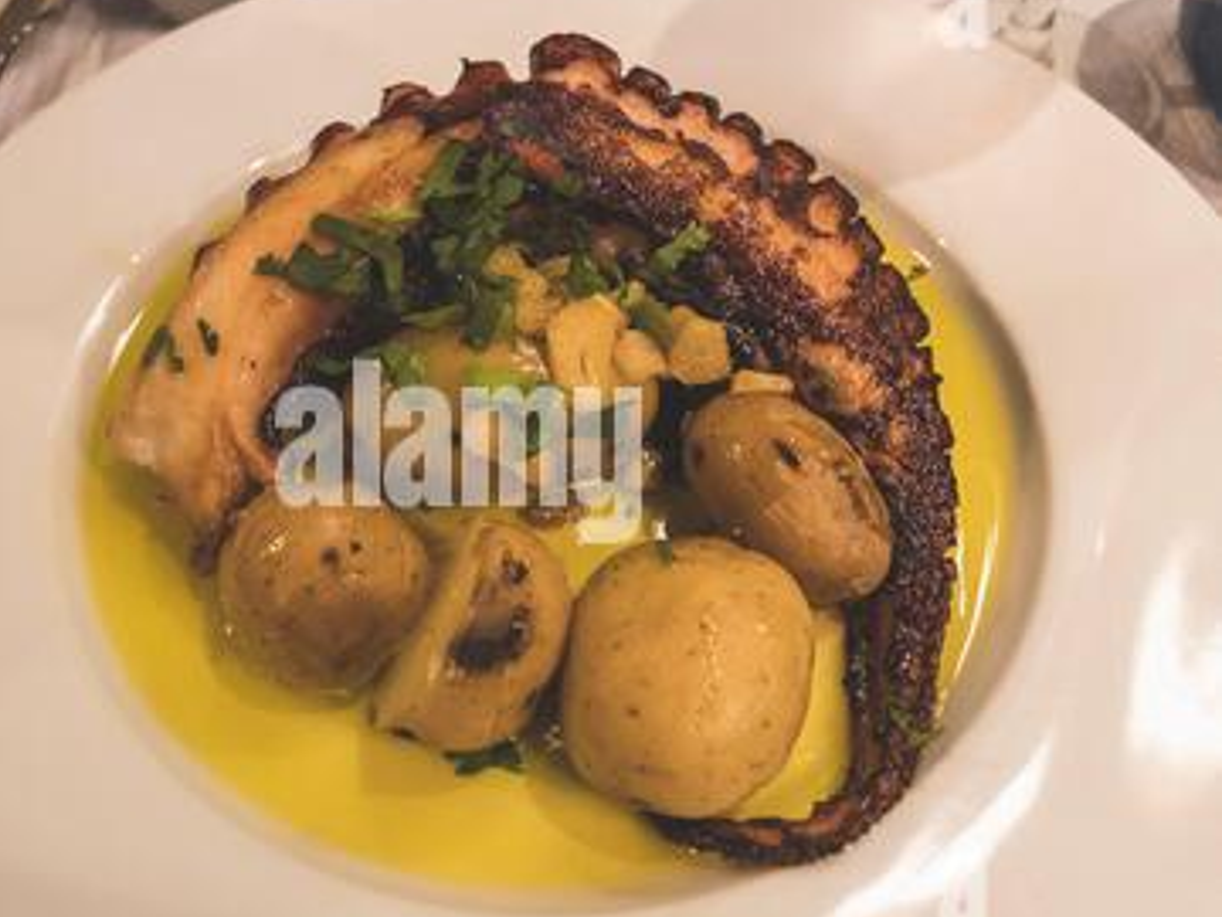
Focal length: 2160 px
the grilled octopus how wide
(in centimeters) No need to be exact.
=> around 13 cm
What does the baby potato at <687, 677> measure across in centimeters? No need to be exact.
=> around 4 cm
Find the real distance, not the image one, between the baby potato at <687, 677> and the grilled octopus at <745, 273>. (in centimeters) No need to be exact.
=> around 8 cm
